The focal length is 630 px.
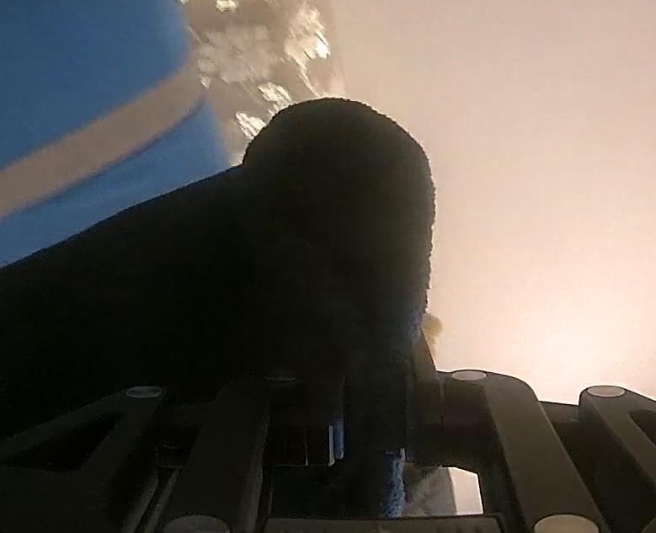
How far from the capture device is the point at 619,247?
1.238 metres

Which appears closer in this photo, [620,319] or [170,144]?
[170,144]

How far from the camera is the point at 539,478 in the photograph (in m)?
0.072

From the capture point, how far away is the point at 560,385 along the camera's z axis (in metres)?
1.579

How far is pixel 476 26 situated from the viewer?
2.712 ft

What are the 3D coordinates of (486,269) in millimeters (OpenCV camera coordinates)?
(299, 7, 1172)

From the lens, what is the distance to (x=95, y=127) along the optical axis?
0.474 metres

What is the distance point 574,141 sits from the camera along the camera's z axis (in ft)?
3.316

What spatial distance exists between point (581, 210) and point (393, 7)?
582mm

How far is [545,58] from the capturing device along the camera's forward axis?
0.885 m

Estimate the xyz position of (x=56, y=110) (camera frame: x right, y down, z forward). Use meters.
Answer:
(-0.213, -0.116, 0.447)

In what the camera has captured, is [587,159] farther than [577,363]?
No

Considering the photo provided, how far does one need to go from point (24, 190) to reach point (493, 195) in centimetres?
79.1

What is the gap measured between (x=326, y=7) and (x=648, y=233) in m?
0.947

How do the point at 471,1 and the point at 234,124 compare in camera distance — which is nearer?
the point at 234,124

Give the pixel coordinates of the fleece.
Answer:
(334, 215)

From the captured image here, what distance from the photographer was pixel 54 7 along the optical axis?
397 millimetres

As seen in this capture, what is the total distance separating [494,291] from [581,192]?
0.262 meters
